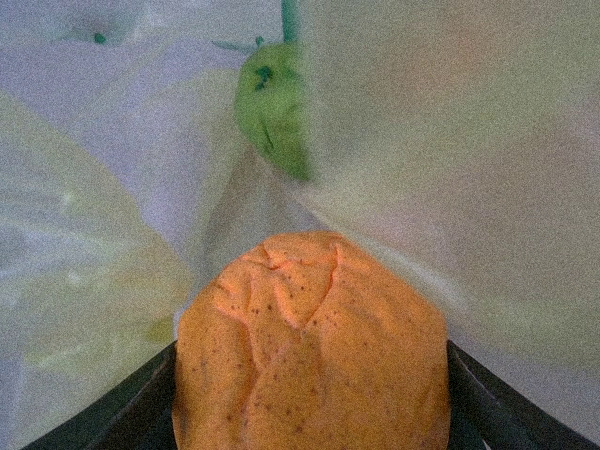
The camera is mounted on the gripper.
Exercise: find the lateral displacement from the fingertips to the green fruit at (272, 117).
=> Left by 1.7 cm.
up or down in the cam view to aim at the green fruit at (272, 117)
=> Up.
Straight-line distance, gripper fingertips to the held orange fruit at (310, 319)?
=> Around 2.2 cm.
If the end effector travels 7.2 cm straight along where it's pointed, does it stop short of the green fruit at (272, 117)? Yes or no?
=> Yes.
